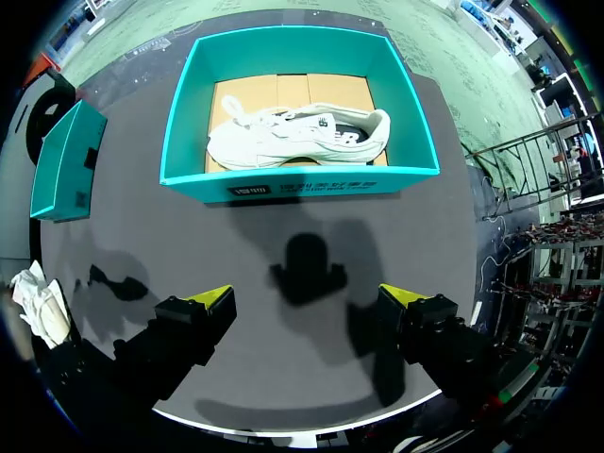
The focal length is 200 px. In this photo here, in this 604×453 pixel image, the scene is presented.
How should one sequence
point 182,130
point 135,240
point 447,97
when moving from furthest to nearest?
point 447,97 → point 135,240 → point 182,130

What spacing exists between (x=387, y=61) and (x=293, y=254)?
408 millimetres

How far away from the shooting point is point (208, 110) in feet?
1.068

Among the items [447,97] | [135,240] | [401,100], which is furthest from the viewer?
[447,97]

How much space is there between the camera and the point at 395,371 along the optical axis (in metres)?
0.333

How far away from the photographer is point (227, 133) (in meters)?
0.272

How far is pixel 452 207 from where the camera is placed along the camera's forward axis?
38.1 cm

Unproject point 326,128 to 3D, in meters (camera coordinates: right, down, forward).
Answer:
(0.027, -0.120, 0.252)

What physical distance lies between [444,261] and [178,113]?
57.6 centimetres

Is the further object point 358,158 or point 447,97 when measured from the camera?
point 447,97

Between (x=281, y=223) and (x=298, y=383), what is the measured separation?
13.45 inches

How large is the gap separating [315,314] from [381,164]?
31.0 centimetres

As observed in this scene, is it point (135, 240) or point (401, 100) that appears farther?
point (135, 240)

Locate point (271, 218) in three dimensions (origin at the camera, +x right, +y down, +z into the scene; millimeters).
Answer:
(-60, 1, 341)

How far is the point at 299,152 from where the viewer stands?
262 mm

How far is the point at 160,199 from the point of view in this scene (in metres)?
0.324

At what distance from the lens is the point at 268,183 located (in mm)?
244

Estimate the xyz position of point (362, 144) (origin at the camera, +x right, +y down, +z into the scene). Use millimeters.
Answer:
(79, -102, 260)

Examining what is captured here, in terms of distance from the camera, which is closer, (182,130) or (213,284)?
(182,130)

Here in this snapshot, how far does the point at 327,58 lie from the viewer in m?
0.320

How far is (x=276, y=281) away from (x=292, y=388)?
255 millimetres

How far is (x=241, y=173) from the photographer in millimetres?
203

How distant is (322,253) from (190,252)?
9.56 inches
